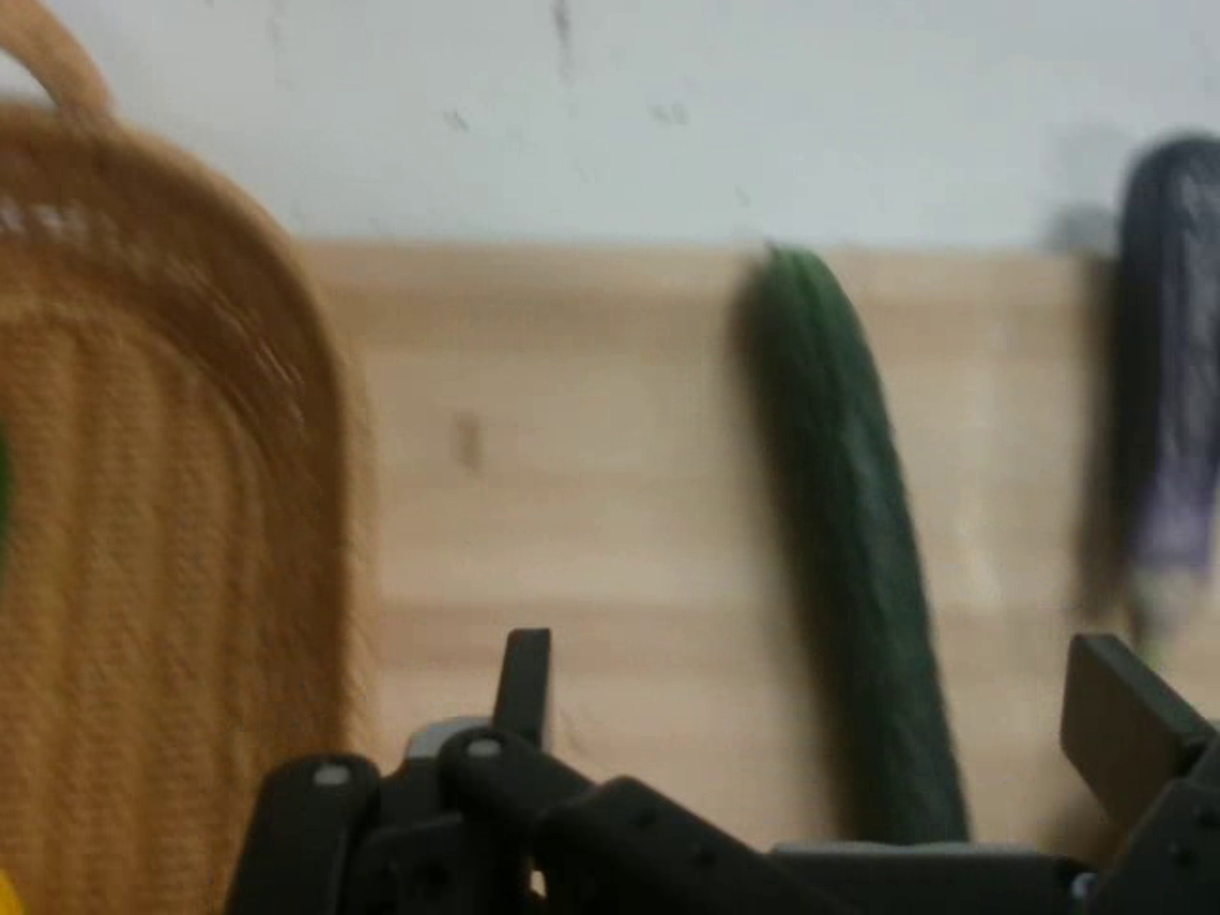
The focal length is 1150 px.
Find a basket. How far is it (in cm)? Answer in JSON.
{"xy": [170, 574], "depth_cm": 38.7}
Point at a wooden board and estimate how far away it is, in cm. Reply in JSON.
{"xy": [555, 475], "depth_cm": 40.9}
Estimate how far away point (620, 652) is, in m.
0.393
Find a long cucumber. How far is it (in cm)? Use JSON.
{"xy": [856, 553], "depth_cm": 38.0}
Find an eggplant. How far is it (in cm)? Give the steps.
Location: (1167, 382)
Opposite edges: (1164, 142), (1164, 643)
Size in pixels = 643 - 142 = 501 px
Physical size ≈ 17.9 cm
Depth = focal length * physical size / size in pixels = 1150 * 17.9 / 501 = 41.1 cm
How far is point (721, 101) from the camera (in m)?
0.466
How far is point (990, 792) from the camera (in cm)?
38.8
